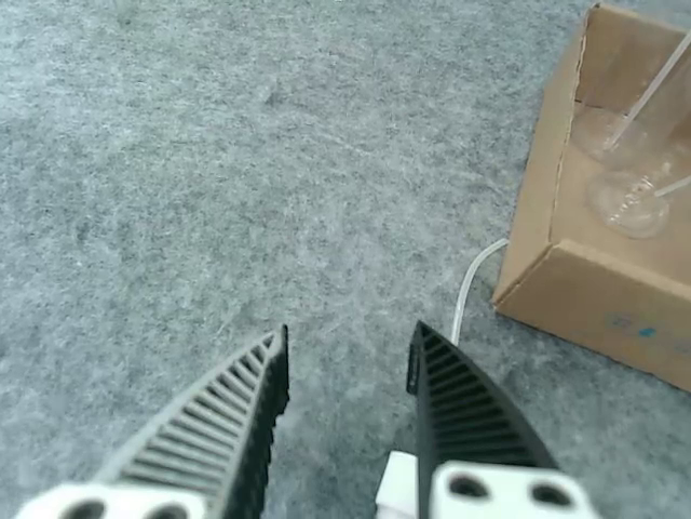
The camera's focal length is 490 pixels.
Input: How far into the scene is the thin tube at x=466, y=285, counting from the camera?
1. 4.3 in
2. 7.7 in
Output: 2
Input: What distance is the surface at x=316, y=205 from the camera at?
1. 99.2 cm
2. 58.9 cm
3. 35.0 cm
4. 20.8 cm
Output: 4
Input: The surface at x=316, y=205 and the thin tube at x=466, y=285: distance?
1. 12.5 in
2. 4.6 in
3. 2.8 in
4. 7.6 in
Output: 3
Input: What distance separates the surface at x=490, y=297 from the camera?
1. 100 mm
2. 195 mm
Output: 2
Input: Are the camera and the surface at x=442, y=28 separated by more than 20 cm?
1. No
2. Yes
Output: 2
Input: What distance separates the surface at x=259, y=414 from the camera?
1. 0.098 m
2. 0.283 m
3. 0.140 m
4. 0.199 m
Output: 1
